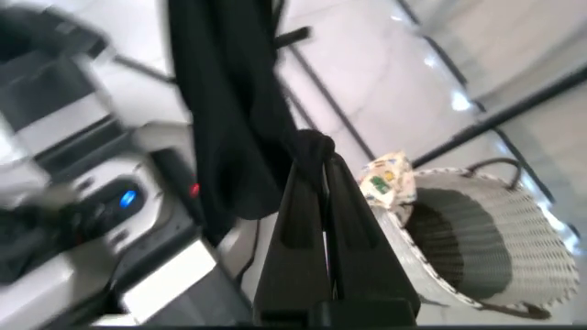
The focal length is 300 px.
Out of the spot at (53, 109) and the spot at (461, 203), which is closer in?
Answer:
The spot at (53, 109)
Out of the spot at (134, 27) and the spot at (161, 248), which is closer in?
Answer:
The spot at (161, 248)
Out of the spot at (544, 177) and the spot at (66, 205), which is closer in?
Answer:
The spot at (66, 205)
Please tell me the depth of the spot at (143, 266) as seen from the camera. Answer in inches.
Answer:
18.3 inches
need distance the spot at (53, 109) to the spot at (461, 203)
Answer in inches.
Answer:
40.0 inches
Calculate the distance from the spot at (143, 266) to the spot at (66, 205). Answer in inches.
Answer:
6.0 inches
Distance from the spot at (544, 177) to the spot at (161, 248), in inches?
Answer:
63.0 inches
